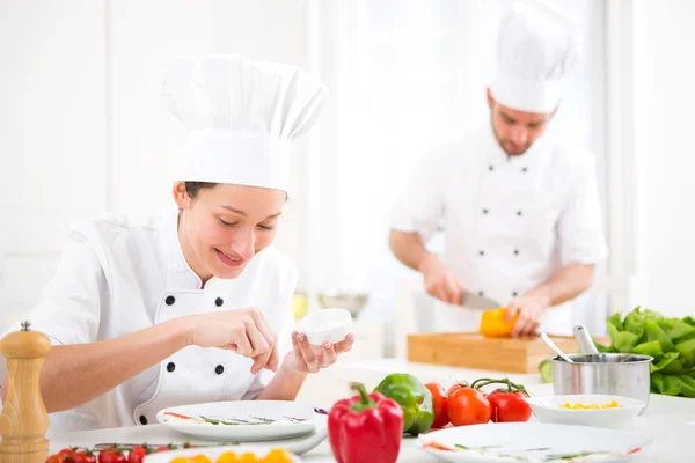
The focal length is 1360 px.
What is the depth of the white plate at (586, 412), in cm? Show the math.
Opposite edges: (527, 398), (643, 408)
Actual span ≈ 15.9 cm
Span in pixels = √((643 - 527)² + (408 - 398)²) = 116 px
Depth = focal length · actual span / span in pixels = 1360 · 15.9 / 116 = 186.4 cm
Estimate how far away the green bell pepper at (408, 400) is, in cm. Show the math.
Opposite edges: (390, 373), (429, 430)
Actual span ≈ 9.2 cm
Span in pixels = √((429 - 390)² + (430 - 373)²) = 69 px
Depth = focal length · actual span / span in pixels = 1360 · 9.2 / 69 = 181.3 cm
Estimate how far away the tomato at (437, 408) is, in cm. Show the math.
Opposite edges: (434, 382), (441, 428)
Actual span ≈ 6.5 cm
Span in pixels = √((441 - 434)² + (428 - 382)²) = 47 px
Depth = focal length · actual span / span in pixels = 1360 · 6.5 / 47 = 188.1 cm
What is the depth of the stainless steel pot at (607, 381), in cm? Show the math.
Opposite edges: (552, 376), (650, 384)
Actual span ≈ 14.9 cm
Span in pixels = √((650 - 552)² + (384 - 376)²) = 98 px
Depth = focal length · actual span / span in pixels = 1360 · 14.9 / 98 = 206.8 cm
